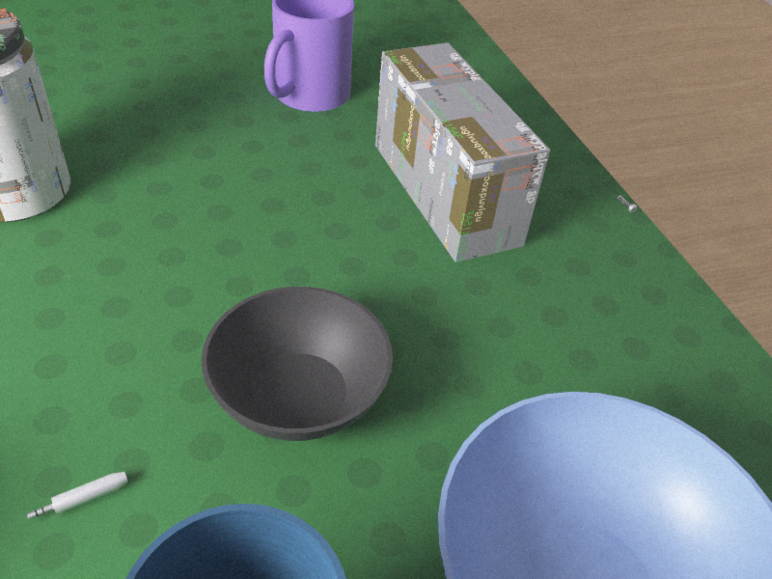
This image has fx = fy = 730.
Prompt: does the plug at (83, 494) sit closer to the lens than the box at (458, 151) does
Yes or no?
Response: yes

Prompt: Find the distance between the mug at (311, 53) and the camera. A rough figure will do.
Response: 27 inches

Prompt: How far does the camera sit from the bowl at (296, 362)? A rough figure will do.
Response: 19 inches

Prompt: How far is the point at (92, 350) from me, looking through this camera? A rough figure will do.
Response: 19 inches

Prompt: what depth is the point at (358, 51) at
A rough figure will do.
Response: 32 inches

